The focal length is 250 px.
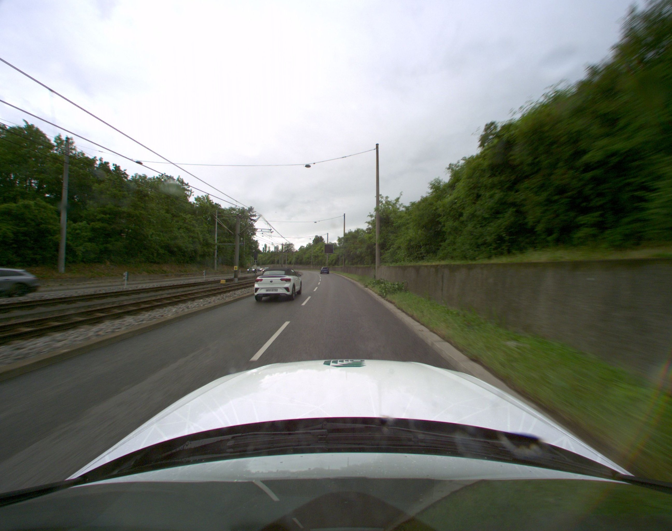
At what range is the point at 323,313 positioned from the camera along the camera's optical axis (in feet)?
27.1

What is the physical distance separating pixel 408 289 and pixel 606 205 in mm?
7372

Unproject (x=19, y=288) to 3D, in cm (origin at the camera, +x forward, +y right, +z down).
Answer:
(1185, -1517, 113)

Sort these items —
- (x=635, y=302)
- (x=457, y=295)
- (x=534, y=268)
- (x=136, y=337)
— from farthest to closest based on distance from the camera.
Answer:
(x=457, y=295) → (x=136, y=337) → (x=534, y=268) → (x=635, y=302)

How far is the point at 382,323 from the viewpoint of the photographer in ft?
22.0

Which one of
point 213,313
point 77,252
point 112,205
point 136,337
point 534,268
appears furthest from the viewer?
point 112,205

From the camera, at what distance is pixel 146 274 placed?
2916 centimetres

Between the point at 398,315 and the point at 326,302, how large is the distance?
412cm

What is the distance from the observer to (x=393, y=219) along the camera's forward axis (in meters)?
20.6

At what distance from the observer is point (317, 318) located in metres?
7.45

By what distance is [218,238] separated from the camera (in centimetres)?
5137

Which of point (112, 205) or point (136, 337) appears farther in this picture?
point (112, 205)

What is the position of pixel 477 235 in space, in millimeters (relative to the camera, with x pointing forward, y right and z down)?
(7823, 4253, -865)

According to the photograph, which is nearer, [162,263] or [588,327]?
[588,327]

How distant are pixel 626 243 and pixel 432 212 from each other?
662cm

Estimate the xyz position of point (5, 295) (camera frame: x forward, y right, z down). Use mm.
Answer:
(11400, -15213, 1421)

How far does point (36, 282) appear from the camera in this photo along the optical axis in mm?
12506

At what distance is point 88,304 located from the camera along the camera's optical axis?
9.75m

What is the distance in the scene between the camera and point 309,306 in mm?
9758

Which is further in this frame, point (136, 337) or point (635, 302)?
point (136, 337)

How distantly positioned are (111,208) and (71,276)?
7.74m

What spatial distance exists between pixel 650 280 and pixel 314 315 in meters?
6.81

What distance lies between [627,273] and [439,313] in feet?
11.9
